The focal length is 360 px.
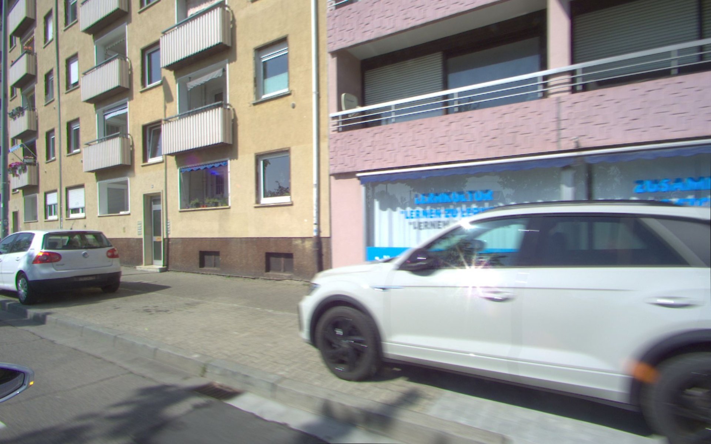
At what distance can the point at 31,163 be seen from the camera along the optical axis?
1880 cm

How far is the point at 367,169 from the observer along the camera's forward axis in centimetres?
806

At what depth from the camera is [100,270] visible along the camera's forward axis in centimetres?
794

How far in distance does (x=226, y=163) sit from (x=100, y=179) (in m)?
7.89

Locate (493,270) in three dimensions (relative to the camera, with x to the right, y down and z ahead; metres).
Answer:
(1.02, 0.30, 2.71)

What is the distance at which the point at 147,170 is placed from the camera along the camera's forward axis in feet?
43.2

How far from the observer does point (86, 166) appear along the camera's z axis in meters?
14.9

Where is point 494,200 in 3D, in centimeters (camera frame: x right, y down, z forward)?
(273, -54, 717)

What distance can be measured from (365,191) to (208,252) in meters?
6.10

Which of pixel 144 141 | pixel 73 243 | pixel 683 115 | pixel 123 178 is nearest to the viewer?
pixel 683 115

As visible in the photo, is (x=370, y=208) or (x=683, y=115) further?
(x=370, y=208)

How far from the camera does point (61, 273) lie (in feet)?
24.2

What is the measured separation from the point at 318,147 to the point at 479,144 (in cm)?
383

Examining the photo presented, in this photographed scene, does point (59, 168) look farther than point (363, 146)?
Yes

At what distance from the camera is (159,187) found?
12.8 metres

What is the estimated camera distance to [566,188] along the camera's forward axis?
660 centimetres

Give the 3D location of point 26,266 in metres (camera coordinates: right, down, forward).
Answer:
(-6.57, 0.73, 7.25)

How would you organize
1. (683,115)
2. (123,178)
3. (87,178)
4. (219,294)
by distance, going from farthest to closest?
1. (87,178)
2. (123,178)
3. (219,294)
4. (683,115)

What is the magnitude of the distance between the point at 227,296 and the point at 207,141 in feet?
16.8

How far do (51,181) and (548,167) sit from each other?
2189cm

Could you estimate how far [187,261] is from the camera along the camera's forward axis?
11.9m

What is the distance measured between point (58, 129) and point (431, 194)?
1896cm

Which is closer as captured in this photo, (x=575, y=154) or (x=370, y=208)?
(x=575, y=154)
